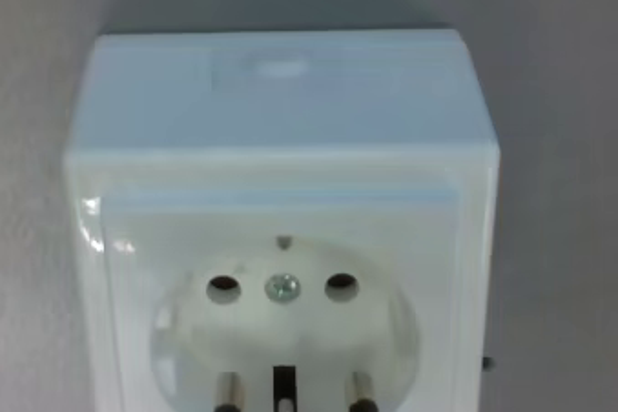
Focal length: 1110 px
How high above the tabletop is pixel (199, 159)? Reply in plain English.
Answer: Its height is 43 millimeters.
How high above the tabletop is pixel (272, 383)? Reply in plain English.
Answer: It's 36 millimeters up.
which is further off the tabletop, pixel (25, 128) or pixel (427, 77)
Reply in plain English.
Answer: It's pixel (427, 77).
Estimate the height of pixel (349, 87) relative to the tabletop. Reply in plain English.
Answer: Its height is 23 millimeters.
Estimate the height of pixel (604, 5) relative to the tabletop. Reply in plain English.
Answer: Its height is 0 millimeters.
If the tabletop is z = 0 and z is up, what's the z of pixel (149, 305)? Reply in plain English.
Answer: Its height is 46 millimeters.
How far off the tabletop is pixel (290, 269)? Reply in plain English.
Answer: Its height is 33 millimeters.
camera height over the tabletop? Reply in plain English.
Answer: The camera is at 179 millimeters.
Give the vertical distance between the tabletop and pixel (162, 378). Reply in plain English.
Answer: Its height is 46 millimeters.
